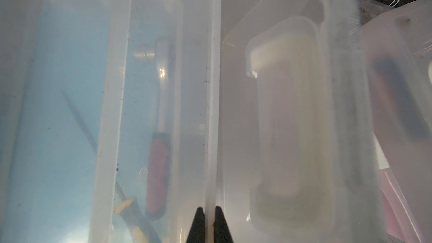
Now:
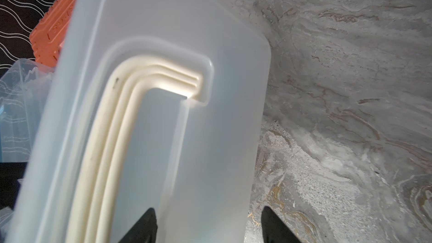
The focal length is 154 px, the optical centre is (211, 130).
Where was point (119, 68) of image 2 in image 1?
moved
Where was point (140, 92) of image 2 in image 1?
moved
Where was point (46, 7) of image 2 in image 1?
out of view
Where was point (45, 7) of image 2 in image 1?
out of view
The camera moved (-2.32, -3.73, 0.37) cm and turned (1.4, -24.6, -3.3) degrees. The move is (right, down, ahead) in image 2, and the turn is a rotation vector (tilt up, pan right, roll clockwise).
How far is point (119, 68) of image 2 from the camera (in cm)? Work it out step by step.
Same point in image 1: it moved, so can't triangulate
Depth by eye ≈ 7.9 cm
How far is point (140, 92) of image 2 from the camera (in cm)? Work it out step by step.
Same point in image 1: it moved, so can't triangulate
Depth by eye ≈ 8.6 cm
